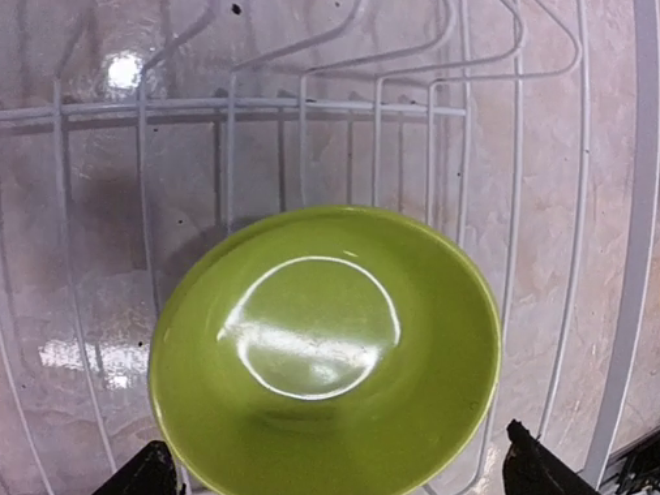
In this image, the depth of the spot at (x=432, y=388) is roughly 0.169 m.
In this image, the depth of the spot at (x=166, y=59) is roughly 0.163 m.
In this image, the depth of the spot at (x=37, y=51) is roughly 0.140 m.
